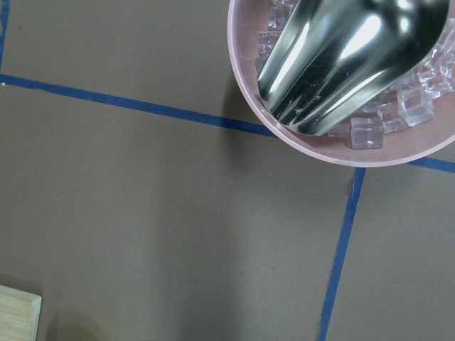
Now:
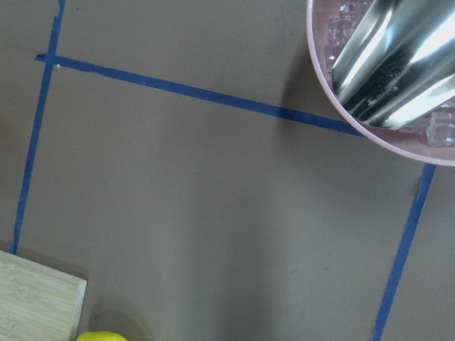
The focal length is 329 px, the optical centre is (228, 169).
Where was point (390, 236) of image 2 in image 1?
[329, 234]
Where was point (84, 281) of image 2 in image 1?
[39, 297]
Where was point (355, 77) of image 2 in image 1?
[280, 87]
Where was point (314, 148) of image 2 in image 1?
[255, 154]
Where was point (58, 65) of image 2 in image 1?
[3, 83]
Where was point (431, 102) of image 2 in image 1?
[348, 109]
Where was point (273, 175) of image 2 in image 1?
[218, 182]
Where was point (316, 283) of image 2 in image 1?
[264, 283]
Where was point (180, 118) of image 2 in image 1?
[126, 131]
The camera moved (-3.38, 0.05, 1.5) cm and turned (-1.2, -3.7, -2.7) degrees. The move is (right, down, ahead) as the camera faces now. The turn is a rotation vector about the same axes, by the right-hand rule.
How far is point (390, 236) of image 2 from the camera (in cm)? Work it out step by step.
Match in image 1: (329, 234)
Lens distortion: small
Corrected for the turn = (329, 234) rotated by (1.2, 3.7, 2.7) degrees = (349, 233)
Shift in x = 349 - 390 = -41 px
Pixels from centre = 349 - 228 = 121 px
Depth = (focal length × move right - pixels from centre × move ahead) / shift = (329 × (-3.38) - 121 × 1.5) / (-41) = (-1112.02 - 181.5) / (-41) = -1293.52 / (-41) = 31.5 cm
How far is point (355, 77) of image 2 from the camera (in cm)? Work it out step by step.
Match in image 1: (280, 87)
Lens distortion: small
Corrected for the turn = (280, 87) rotated by (1.2, 3.7, 2.7) degrees = (306, 82)
Shift in x = 306 - 355 = -49 px
Pixels from centre = 306 - 228 = 78 px
Depth = (focal length × move right - pixels from centre × move ahead) / shift = (329 × (-3.38) - 78 × 1.5) / (-49) = (-1112.02 - 117) / (-49) = -1229.02 / (-49) = 25.1 cm
